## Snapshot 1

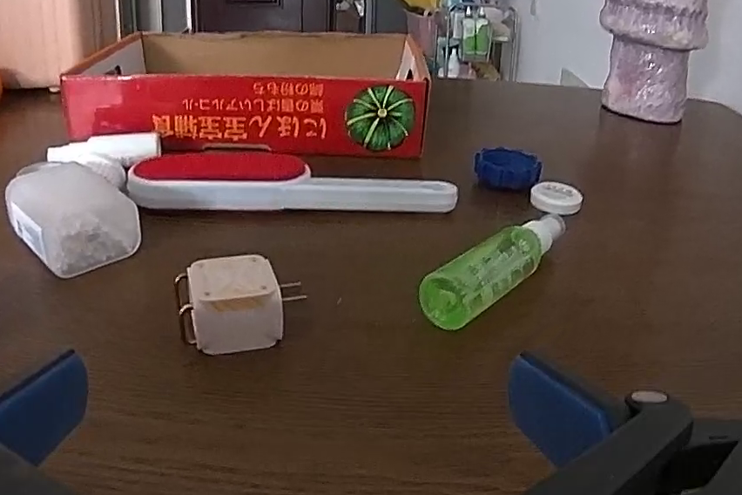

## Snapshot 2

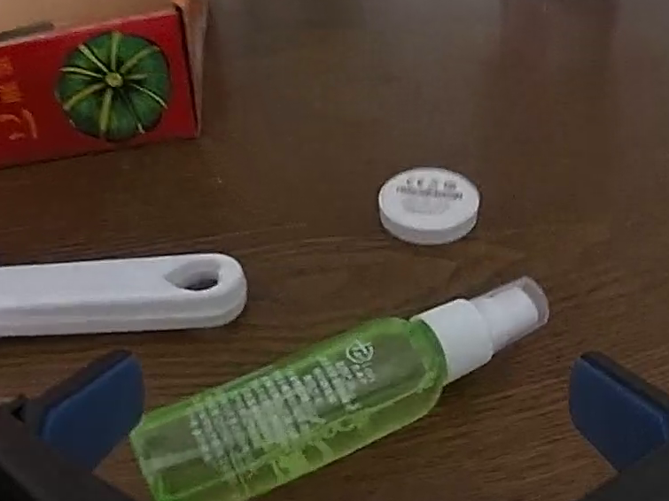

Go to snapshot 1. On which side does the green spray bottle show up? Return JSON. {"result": "right"}
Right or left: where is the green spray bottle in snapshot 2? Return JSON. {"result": "left"}
